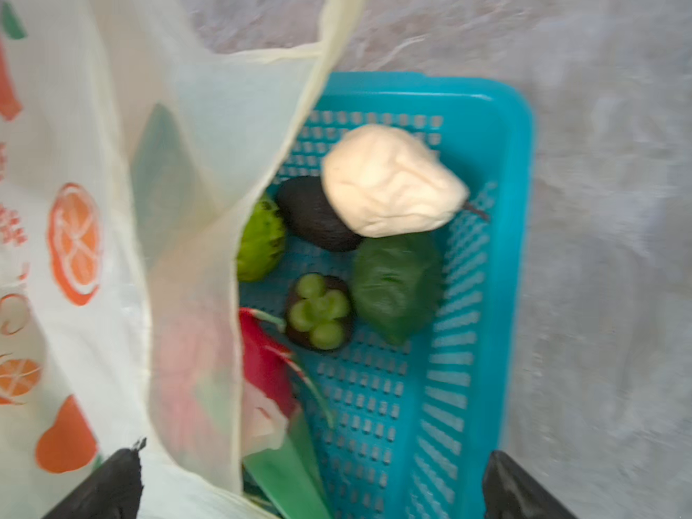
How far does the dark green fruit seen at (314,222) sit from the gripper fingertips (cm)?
Approximately 19.4 centimetres.
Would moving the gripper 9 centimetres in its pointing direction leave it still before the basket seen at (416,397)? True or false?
True.
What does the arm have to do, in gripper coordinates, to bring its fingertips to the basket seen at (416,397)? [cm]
7.0 centimetres right / 11.6 centimetres down / 12.8 centimetres forward.
